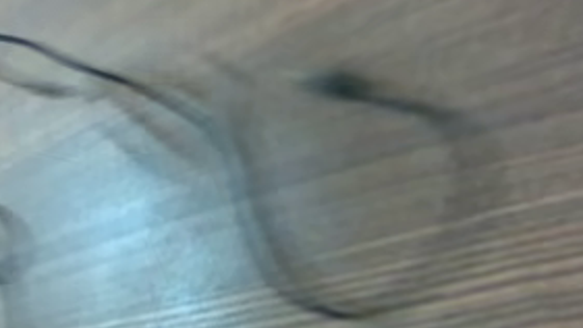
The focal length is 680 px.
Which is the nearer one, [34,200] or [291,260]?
[291,260]

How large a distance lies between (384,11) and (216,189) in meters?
0.122

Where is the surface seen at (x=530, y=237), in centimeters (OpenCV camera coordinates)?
(9.0, 2.9, 28.9)

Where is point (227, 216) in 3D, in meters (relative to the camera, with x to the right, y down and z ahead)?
(-0.035, 0.028, 0.358)

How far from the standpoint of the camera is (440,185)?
1.014 ft

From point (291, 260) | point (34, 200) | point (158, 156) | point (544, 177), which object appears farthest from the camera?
point (34, 200)

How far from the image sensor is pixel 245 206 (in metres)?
0.353

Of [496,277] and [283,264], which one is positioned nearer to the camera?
[496,277]

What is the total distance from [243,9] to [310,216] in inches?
4.82

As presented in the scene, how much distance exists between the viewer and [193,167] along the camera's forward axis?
1.226 feet

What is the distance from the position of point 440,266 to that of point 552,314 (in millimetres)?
44

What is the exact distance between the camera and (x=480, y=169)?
302 millimetres

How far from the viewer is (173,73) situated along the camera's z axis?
392 mm

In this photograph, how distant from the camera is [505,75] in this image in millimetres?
304

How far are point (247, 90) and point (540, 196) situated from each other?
150 millimetres

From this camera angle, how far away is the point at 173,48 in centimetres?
39.5

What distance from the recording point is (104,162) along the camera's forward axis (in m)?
0.408

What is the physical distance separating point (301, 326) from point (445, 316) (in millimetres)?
66

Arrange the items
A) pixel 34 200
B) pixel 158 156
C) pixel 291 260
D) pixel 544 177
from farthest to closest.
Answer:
pixel 34 200
pixel 158 156
pixel 291 260
pixel 544 177

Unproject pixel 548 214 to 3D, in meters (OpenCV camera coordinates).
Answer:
(0.096, 0.020, 0.288)

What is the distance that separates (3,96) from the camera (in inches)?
18.50
